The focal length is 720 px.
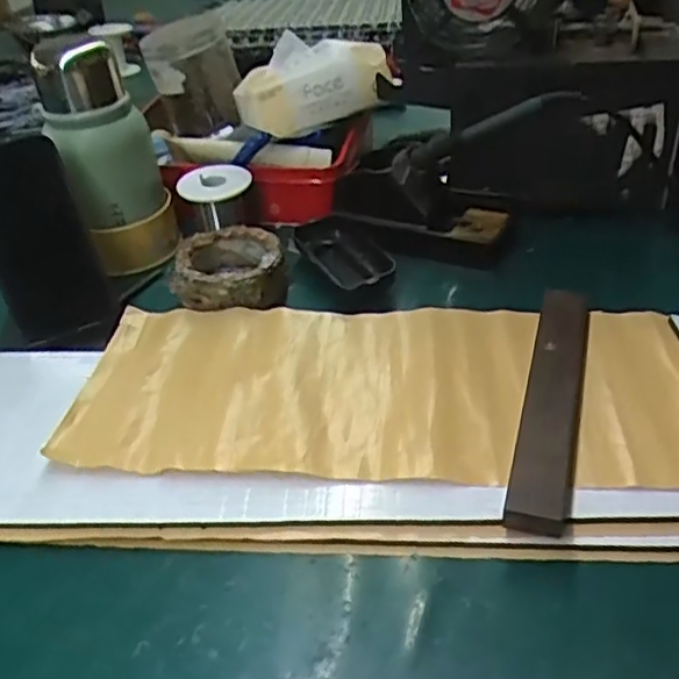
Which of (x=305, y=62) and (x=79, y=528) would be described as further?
(x=305, y=62)

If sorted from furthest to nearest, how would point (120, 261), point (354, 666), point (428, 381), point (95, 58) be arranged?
1. point (120, 261)
2. point (95, 58)
3. point (428, 381)
4. point (354, 666)

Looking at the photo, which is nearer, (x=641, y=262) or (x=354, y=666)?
(x=354, y=666)

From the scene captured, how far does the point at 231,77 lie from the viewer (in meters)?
0.713

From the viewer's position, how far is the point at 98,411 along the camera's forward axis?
0.460 metres

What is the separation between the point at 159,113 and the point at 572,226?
1.432 feet

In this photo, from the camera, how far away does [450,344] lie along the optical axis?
49.8 centimetres

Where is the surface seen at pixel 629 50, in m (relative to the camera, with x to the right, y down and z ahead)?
(0.223, -0.222, 0.552)

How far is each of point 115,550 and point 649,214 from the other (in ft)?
1.584

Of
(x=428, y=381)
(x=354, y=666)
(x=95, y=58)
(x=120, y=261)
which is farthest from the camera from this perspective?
(x=120, y=261)

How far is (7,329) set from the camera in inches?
20.76

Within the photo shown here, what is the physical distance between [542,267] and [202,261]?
288 mm

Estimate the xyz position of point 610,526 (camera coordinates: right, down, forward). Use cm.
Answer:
(14.3, 9.8, 37.8)

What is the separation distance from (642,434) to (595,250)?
221mm

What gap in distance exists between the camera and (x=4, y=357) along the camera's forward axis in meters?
0.514

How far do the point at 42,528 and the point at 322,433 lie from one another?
6.57 inches

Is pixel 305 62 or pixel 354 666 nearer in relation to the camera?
pixel 354 666

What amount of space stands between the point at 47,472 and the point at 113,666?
12.9 cm

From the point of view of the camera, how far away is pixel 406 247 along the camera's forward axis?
60.7cm

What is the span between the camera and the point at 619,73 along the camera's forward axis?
1.855 ft

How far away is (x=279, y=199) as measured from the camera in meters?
0.650

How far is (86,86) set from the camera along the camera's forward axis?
55.5cm

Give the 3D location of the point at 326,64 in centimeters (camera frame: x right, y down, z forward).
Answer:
(-1.2, -24.9, 65.1)
